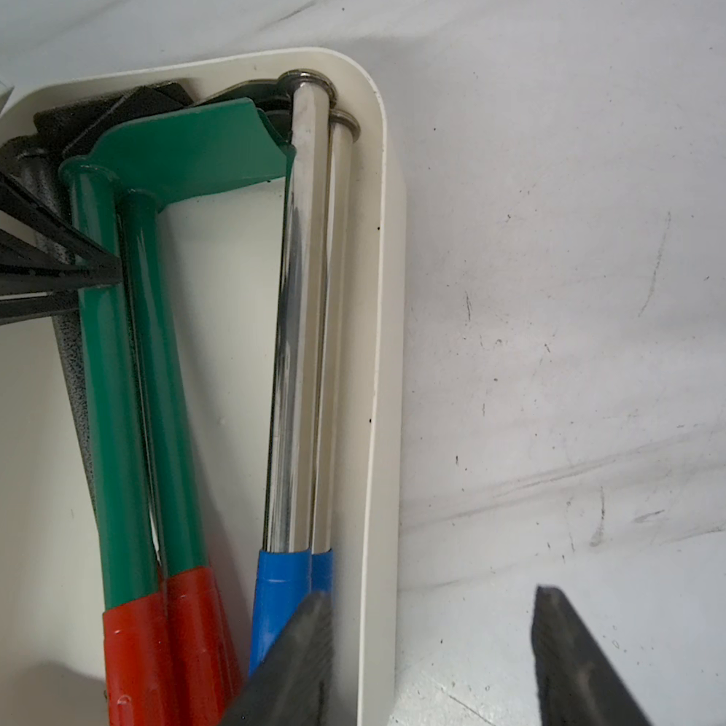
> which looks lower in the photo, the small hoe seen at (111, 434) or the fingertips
The fingertips are lower in the photo.
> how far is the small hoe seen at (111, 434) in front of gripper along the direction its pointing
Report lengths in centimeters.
Around 15.2 centimeters to go.
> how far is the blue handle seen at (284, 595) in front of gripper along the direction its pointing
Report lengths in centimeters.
Around 9.5 centimeters to go.
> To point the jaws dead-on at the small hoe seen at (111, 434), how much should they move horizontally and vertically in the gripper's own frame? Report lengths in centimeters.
It's 17.4 centimeters to the left and 7.3 centimeters down.
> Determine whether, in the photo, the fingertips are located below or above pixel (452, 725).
The fingertips appear above pixel (452, 725) in the photo.
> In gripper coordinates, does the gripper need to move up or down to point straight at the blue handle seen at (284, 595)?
You'd move down.
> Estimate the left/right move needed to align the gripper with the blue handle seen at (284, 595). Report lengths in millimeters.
Something like 71 millimeters to the left.
